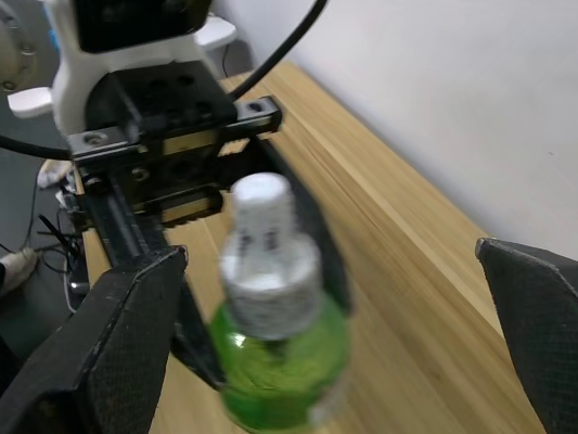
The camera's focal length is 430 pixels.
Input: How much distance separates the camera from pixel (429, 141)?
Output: It's roughly 396 mm from the lens.
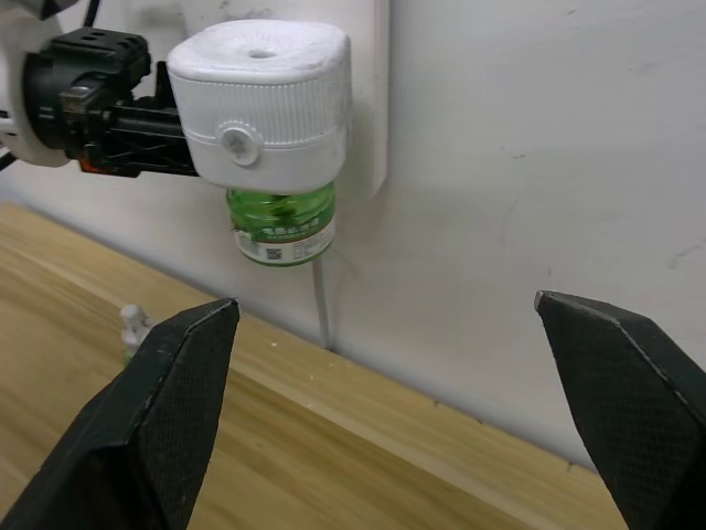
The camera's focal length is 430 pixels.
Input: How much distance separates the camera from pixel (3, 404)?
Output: It's roughly 314 mm from the lens.
